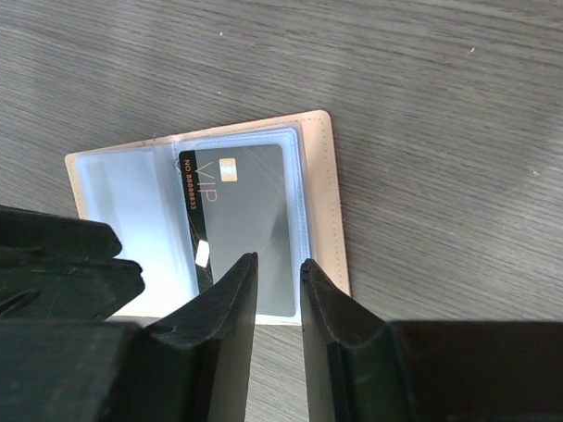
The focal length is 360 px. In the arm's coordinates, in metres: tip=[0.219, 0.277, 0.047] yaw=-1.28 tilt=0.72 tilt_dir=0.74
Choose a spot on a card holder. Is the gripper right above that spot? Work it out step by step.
Card holder: at (321, 204)
Going straight down, the gripper lands at: (299, 246)
Gap right in the picture ≈ 0.009 m
Gap up in the picture ≈ 0.021 m
Picture right, in the arm's axes = (cos(yaw), sin(yaw)) = (cos(-1.28), sin(-1.28)) = (0.287, -0.958)
Picture up, in the arm's axes = (-sin(yaw), cos(yaw)) = (0.958, 0.287)
Move = gap right × picture right + gap up × picture up = 0.009 × (0.287, -0.958) + 0.021 × (0.958, 0.287) = (0.023, -0.003) m
Goal = tip + move = (0.219, 0.277) + (0.023, -0.003) = (0.242, 0.274) m
Length of the move = √(0.023² + (-0.003)²) = 0.023 m
Lined up (within 0.02 m)? 0.023 ≥ 0.02, so no
